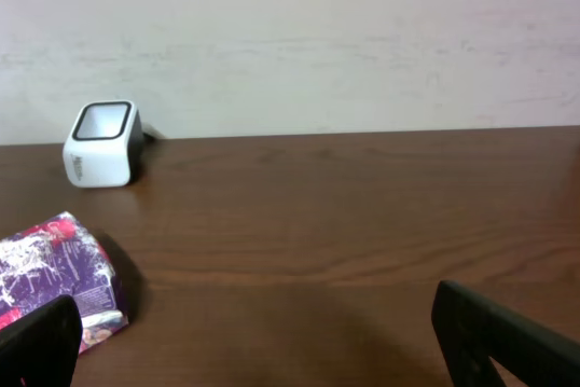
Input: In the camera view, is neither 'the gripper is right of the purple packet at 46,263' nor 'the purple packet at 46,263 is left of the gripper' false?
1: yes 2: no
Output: 1
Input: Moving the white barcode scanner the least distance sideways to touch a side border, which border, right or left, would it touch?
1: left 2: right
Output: 1
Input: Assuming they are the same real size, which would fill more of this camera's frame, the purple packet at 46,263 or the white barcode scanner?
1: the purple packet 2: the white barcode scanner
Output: 1
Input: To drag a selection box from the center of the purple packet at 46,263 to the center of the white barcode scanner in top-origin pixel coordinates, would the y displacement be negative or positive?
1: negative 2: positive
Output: 1
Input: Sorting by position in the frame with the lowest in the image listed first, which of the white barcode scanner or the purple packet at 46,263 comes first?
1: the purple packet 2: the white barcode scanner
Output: 1
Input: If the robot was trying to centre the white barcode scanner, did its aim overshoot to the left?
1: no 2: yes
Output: 1
